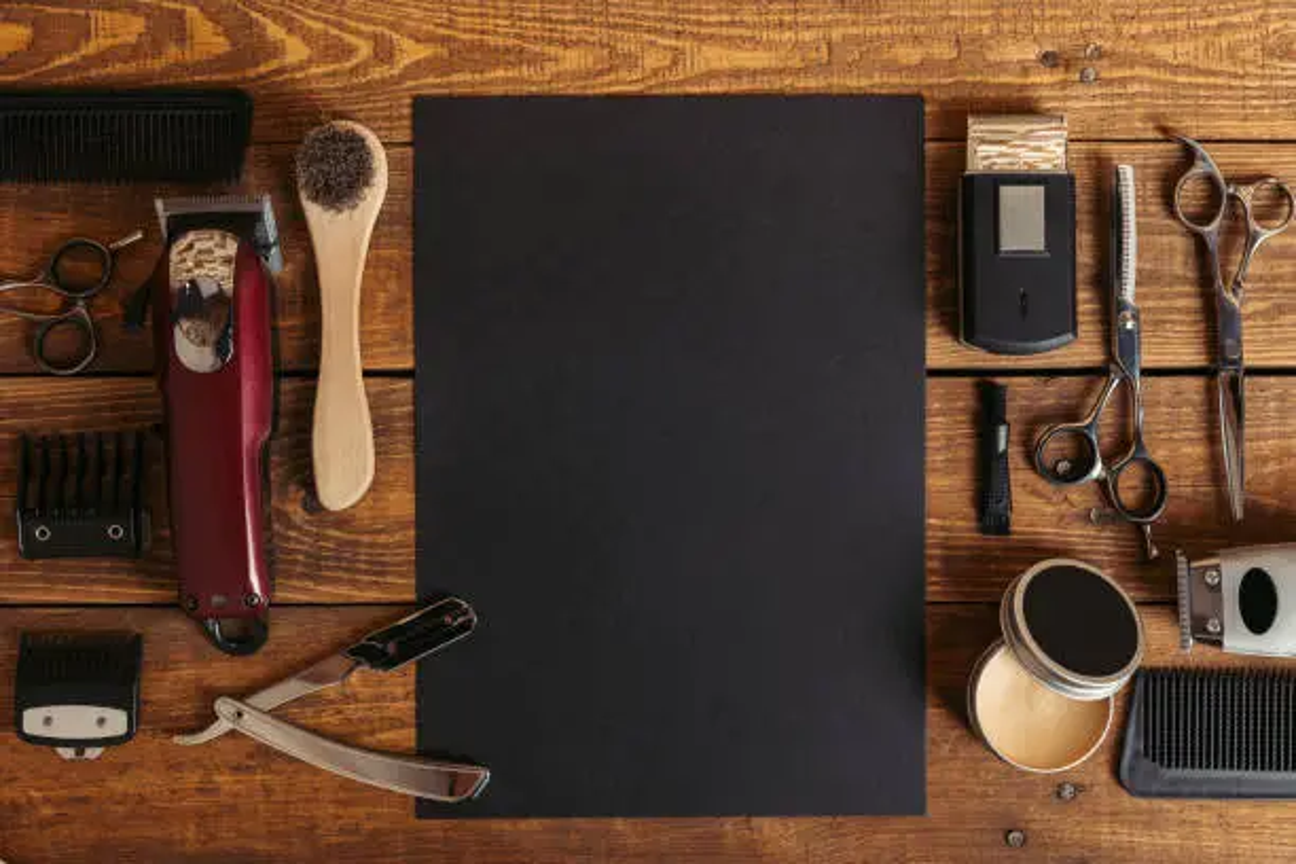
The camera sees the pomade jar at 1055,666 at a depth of 68.5 cm.
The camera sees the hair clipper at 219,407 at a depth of 68.6 cm.
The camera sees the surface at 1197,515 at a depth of 73.4 cm.
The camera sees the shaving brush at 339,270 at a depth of 71.5 cm.
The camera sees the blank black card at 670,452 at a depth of 73.1 cm.
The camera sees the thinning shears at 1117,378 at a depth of 72.5 cm.
